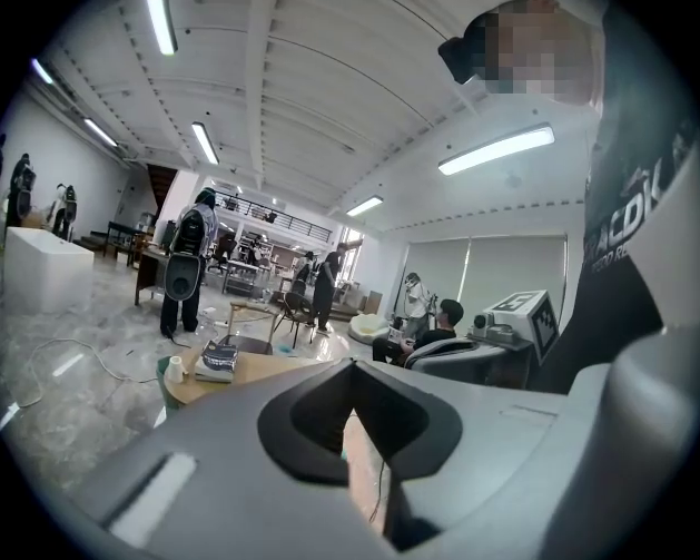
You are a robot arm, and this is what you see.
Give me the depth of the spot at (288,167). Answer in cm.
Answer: 287.7 centimeters
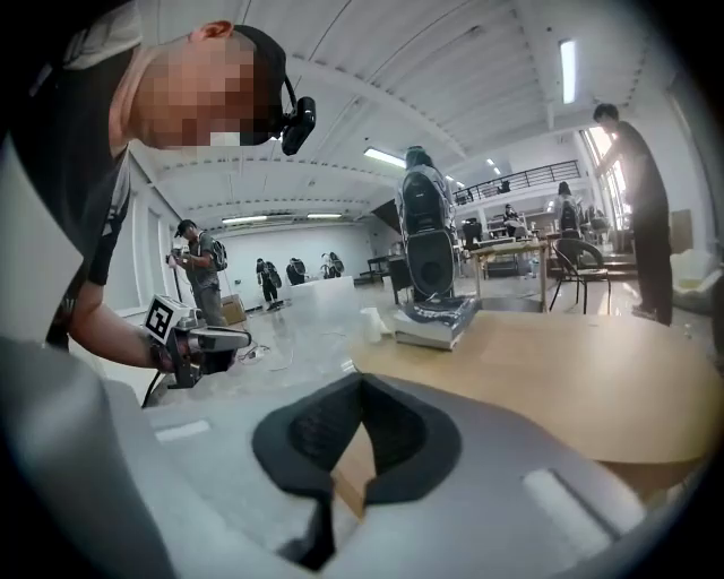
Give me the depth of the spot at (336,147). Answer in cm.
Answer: 255.0 centimeters
